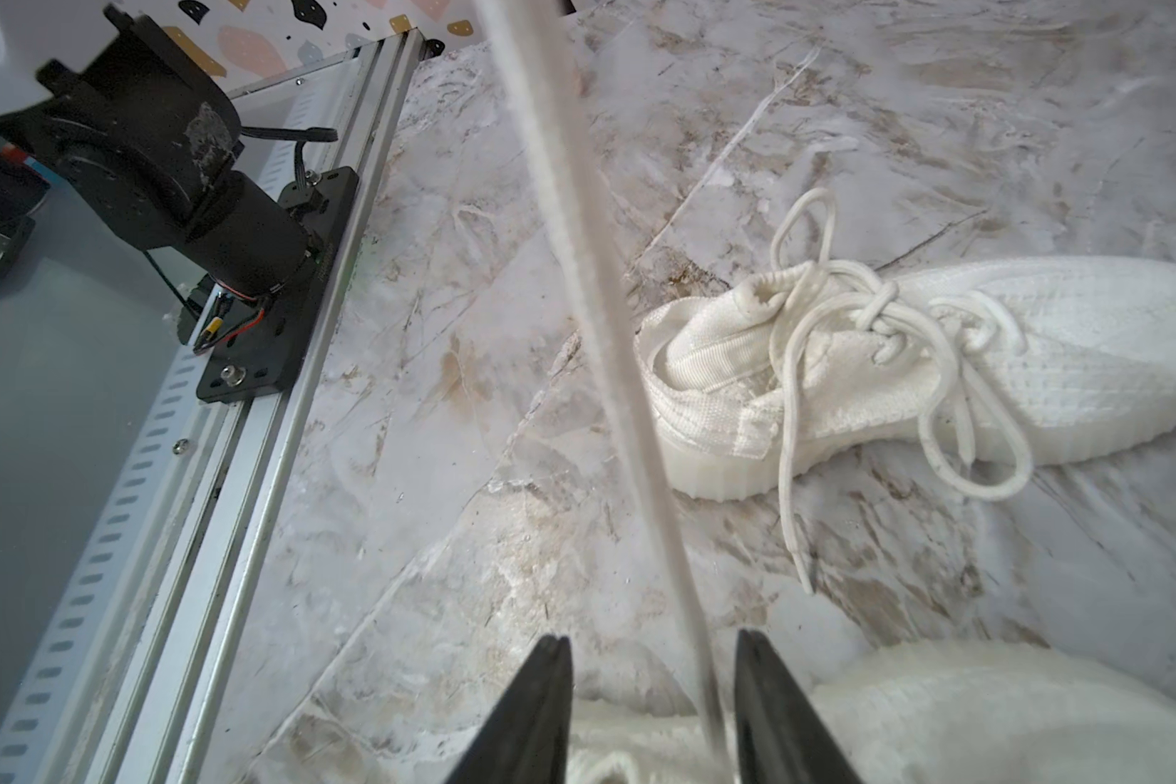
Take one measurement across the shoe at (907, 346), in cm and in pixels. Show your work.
Physical size ≈ 20.3 cm
Opposite edges: (663, 456), (1109, 257)
Size in pixels = √((1109 - 663)² + (456 - 257)²) = 488 px
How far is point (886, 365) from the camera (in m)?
0.17
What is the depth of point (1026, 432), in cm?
18.3
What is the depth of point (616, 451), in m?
0.24
